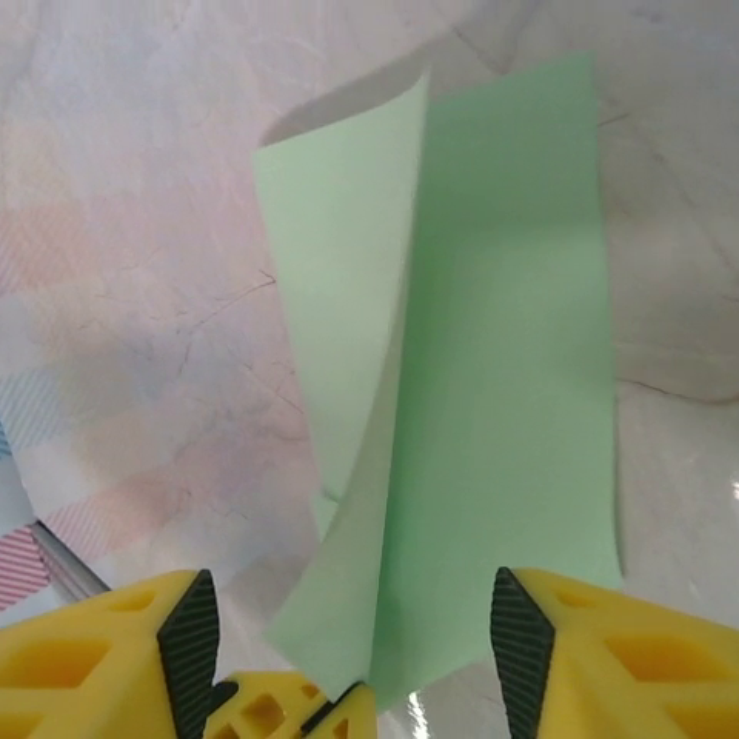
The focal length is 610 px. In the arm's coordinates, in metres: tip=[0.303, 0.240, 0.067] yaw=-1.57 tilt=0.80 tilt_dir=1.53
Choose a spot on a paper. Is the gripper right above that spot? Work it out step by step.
Paper: at (490, 385)
Going straight down, the gripper lands at: (549, 452)
Gap right in the picture: about -0.016 m
Gap up in the picture: about 0.011 m
Picture right, in the arm's axes = (cos(yaw), sin(yaw)) = (cos(-1.57), sin(-1.57)) = (0.001, -1.000)
Picture up, in the arm's axes = (-sin(yaw), cos(yaw)) = (1.000, 0.001)
Move = gap right * picture right + gap up * picture up = -0.016 * (0.001, -1.000) + 0.011 * (1.000, 0.001) = (0.011, 0.016) m
Target = tip + move = (0.303, 0.240) + (0.011, 0.016) = (0.314, 0.256) m
Distance to move = sqrt(0.011^2 + 0.016^2) = 0.019 m
Lined up (within 0.02 m)? 0.019 < 0.02, so yes
